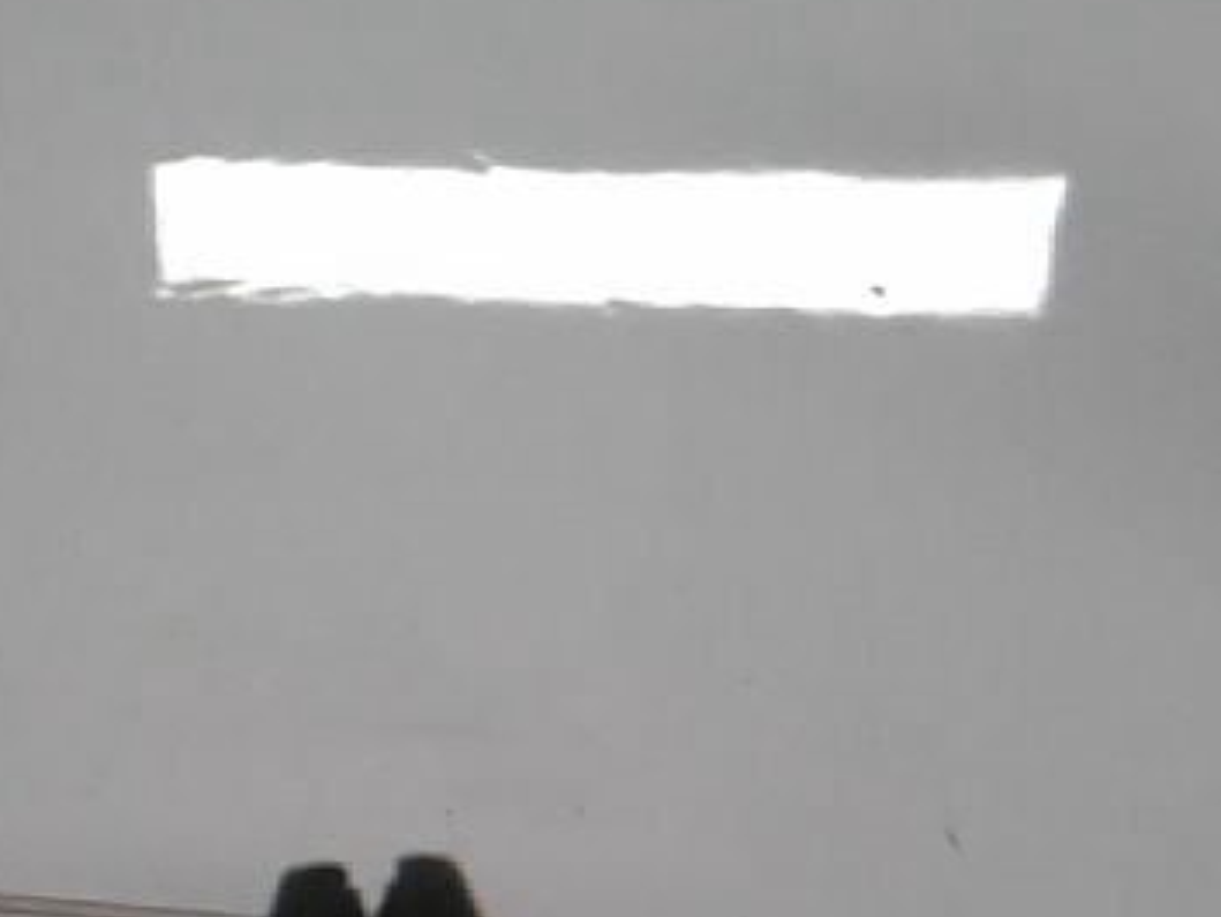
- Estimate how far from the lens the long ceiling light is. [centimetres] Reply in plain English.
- From where the picture was taken, the long ceiling light is about 31.0 centimetres away.
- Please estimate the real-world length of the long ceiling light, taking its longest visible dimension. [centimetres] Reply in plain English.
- The actual length of the long ceiling light is close to 16.3 centimetres.
